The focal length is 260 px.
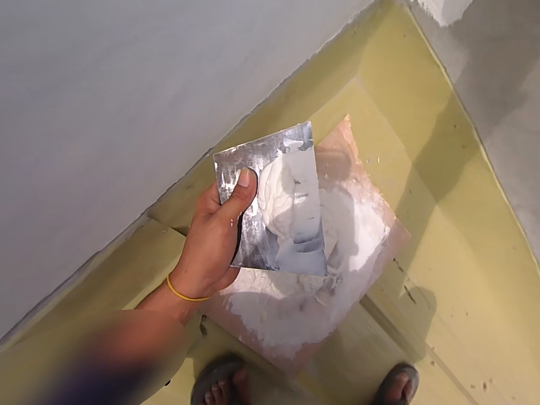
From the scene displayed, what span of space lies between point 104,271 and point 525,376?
4.435 ft

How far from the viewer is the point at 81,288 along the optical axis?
315 millimetres

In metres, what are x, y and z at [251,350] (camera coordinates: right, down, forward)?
(-0.037, 0.299, 0.515)

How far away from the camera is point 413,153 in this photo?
55.9 cm

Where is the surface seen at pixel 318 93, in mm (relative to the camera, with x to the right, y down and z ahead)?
(86, -192, 451)

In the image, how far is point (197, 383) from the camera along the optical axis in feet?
1.609

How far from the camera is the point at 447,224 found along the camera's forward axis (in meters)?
0.649

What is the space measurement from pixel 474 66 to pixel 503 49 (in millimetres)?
42

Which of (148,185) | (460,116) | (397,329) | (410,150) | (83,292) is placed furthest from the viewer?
(397,329)

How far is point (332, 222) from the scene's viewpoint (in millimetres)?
514

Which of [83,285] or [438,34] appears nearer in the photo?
[83,285]

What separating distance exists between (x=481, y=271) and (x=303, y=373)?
1.874 feet

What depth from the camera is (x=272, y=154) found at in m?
0.253

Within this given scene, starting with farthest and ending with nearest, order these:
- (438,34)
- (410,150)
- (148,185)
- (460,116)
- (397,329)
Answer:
(397,329), (410,150), (460,116), (438,34), (148,185)

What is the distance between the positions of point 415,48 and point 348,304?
507 millimetres

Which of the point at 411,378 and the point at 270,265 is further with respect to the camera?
the point at 411,378

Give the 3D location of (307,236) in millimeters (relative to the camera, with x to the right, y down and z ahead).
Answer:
(38, 34, 256)

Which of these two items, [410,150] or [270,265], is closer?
[270,265]

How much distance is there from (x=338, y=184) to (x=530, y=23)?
32.5cm

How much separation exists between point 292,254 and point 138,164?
7.31 inches

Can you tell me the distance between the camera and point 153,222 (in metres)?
0.330

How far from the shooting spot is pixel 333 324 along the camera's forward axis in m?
0.556

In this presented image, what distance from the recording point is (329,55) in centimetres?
40.4
